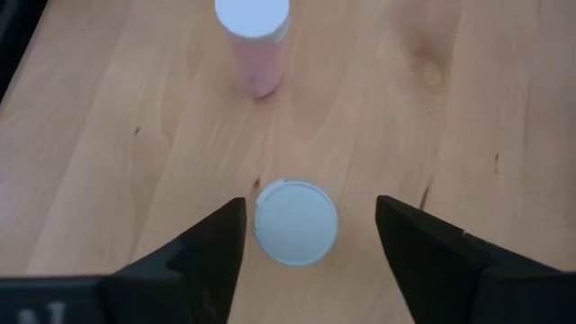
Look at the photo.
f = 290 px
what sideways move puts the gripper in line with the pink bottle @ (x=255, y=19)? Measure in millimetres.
21 mm to the left

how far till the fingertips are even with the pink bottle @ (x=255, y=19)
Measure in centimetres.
1.0 cm

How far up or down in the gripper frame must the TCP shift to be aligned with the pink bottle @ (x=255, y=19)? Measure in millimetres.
66 mm up

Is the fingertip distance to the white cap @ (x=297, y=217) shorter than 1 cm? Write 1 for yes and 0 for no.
0

